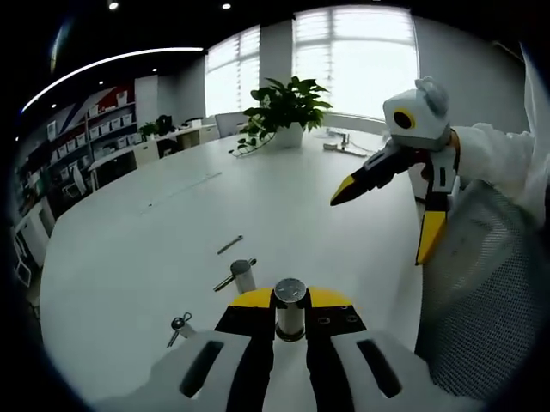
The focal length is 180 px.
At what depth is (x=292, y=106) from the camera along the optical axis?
2.355ft

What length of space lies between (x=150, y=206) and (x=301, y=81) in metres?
0.757

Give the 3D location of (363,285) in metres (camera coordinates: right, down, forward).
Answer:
(0.101, 0.099, 0.208)

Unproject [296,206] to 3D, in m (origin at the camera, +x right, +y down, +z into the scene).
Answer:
(0.021, -0.007, 0.377)

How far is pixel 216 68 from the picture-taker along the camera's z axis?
8.992 feet

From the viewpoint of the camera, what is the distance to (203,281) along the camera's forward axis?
0.692 ft

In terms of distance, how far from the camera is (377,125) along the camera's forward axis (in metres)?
1.901

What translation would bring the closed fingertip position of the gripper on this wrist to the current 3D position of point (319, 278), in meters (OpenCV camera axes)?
(0.039, 0.031, 0.107)

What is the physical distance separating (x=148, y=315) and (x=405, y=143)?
388 millimetres

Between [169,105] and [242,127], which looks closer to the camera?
[242,127]

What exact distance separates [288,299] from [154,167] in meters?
0.911

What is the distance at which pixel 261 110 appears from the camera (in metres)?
0.721

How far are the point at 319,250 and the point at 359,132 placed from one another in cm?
168.9

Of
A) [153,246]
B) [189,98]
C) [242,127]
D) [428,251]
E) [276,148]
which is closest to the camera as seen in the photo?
[428,251]

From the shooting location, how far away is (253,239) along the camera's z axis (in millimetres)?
288

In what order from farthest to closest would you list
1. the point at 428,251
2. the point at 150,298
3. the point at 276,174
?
the point at 276,174, the point at 150,298, the point at 428,251

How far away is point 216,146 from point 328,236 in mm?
909

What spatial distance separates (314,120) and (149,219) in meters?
0.755

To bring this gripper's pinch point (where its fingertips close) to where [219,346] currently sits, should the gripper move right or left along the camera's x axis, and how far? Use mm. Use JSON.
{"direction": "left", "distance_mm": 28}

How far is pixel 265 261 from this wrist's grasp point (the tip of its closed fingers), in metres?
0.138

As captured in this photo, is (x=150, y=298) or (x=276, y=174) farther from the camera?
(x=276, y=174)

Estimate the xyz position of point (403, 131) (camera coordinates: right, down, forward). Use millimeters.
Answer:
(132, -88, 161)

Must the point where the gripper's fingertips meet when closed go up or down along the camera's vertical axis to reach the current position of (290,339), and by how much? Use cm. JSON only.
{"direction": "down", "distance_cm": 5.2}

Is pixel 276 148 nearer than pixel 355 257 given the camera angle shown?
No

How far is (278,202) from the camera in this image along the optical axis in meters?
0.388

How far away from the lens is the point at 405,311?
164 mm

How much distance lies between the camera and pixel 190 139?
287.3cm
